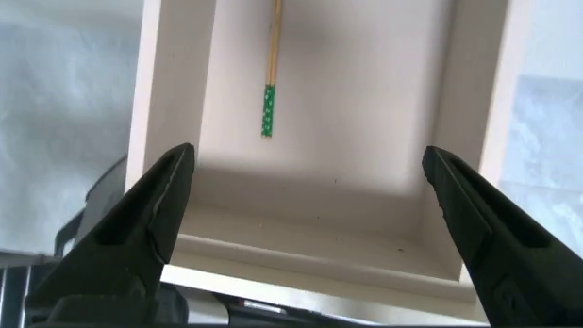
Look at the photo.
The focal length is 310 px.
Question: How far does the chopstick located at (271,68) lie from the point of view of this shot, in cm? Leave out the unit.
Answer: 43.2

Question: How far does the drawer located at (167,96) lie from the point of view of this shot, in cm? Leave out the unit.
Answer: 35.3

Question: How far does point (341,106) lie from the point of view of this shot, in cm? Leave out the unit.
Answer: 42.7

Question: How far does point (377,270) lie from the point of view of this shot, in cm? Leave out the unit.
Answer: 30.0

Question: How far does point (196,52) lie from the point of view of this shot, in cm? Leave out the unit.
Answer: 40.4

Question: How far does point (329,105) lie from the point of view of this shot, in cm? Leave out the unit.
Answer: 42.9

